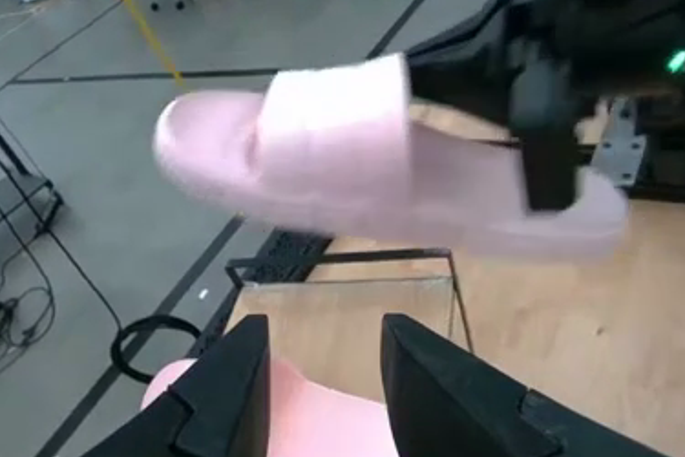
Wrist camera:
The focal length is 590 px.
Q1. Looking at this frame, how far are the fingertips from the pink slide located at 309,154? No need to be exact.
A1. 18cm

